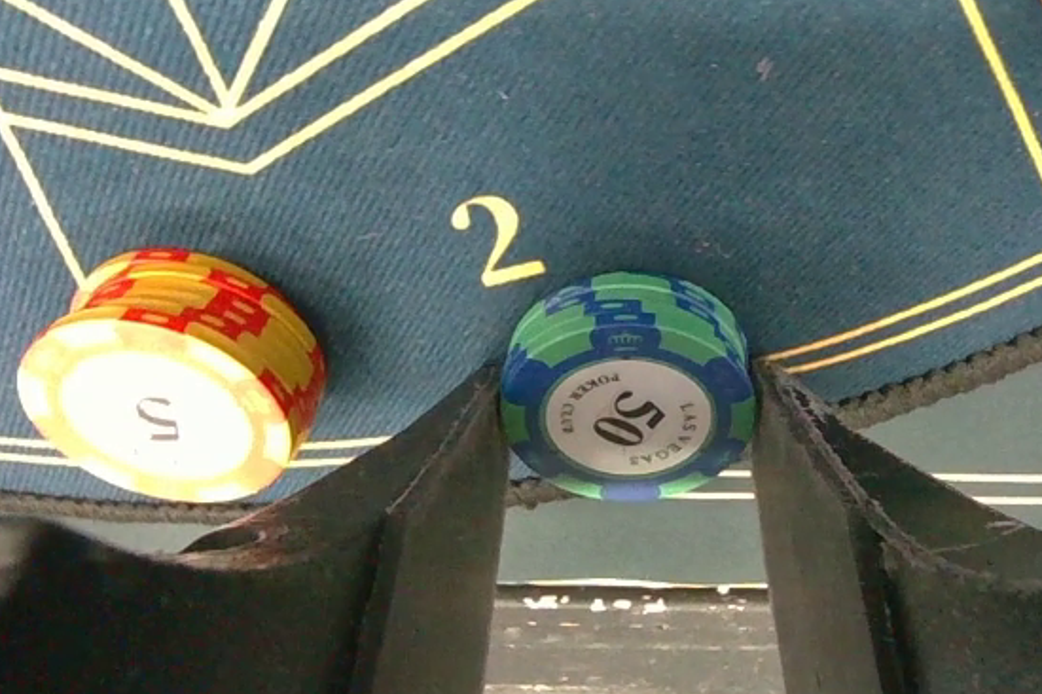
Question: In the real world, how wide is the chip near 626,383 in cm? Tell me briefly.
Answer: 3.9 centimetres, roughly.

